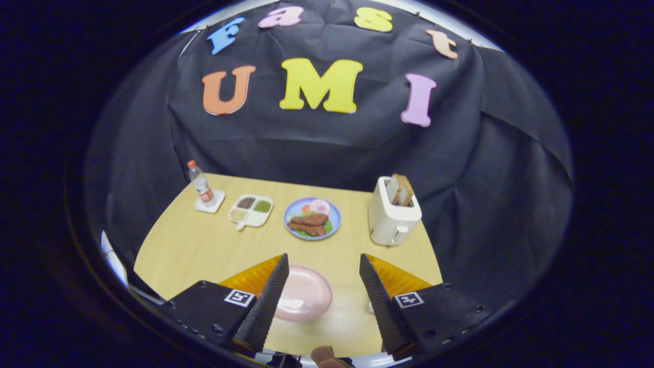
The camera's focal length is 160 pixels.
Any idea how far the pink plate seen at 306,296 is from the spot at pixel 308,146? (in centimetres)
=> 66.3cm
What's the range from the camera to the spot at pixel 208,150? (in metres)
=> Roughly 0.699m from the viewpoint.
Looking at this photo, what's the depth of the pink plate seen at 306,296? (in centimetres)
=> Somewhere near 33.4cm.
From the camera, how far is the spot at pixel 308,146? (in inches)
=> Its depth is about 28.4in.
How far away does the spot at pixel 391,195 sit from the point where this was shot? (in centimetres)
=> Approximately 52.2cm.
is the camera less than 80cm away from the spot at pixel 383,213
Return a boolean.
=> True
